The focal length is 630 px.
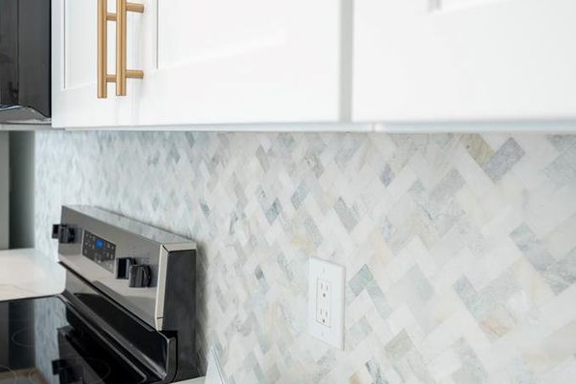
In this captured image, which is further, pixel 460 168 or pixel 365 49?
pixel 460 168

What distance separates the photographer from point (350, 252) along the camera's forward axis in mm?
870

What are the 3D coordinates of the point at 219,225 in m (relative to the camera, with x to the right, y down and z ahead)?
(-0.13, 0.06, 1.17)

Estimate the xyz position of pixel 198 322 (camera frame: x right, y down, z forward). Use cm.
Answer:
(-18, 26, 124)

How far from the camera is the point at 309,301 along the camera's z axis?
94 cm

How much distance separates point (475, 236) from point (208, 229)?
24.1 inches

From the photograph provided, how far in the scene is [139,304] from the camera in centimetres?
122

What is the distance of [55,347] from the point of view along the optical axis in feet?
4.36

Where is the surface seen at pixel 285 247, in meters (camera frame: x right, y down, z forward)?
(0.00, 0.09, 0.99)

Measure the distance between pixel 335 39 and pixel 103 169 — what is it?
1.42m

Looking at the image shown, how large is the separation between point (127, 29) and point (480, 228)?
1.57 ft

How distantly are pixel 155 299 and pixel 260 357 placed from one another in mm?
237

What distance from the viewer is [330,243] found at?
907 millimetres

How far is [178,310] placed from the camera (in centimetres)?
118

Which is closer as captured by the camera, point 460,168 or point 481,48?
point 481,48

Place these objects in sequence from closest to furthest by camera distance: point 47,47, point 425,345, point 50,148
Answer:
1. point 425,345
2. point 47,47
3. point 50,148

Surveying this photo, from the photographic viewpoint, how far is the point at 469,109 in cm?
38

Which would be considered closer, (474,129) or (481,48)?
(481,48)

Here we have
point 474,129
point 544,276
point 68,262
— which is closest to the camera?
point 474,129

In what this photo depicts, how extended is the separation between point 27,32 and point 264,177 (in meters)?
0.48

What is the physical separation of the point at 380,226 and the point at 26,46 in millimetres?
683

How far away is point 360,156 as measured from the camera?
0.86 meters

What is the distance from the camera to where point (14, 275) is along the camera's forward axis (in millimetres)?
1978
